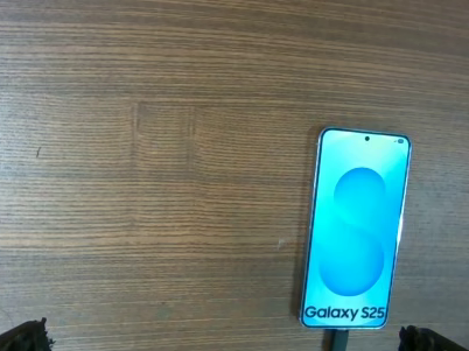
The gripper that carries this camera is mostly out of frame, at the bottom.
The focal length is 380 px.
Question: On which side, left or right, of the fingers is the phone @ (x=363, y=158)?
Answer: Pretty sure it's right.

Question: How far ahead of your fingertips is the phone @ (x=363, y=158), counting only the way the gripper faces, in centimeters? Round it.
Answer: 18 cm ahead.

